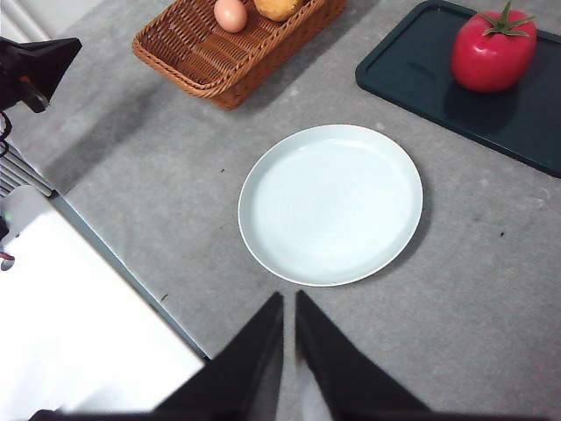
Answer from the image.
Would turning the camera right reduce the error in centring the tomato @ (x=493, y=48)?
Yes.
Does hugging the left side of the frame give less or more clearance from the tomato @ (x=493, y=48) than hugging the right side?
More.
